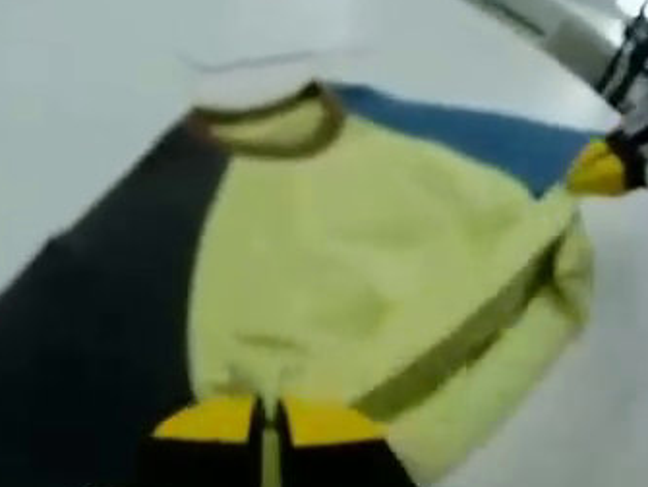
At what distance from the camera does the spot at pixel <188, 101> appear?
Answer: Roughly 30.9 cm.
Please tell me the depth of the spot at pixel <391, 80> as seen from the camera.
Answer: Close to 41.6 cm.
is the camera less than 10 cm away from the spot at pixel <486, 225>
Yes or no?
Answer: no
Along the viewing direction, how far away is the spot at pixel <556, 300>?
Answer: About 26.3 cm.
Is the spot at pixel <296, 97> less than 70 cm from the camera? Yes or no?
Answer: yes
